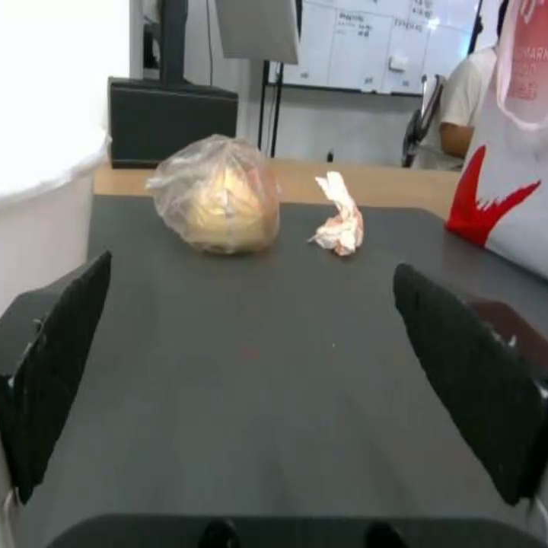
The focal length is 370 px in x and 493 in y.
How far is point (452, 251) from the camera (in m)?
0.413
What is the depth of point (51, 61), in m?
0.649
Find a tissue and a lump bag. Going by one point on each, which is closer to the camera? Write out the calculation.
Tissue: at (339, 225), depth ≈ 37.7 cm
Lump bag: at (215, 196), depth ≈ 32.1 cm
Compare the depths: 32.1 < 37.7
Closer to the camera: lump bag
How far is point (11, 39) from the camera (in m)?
0.632
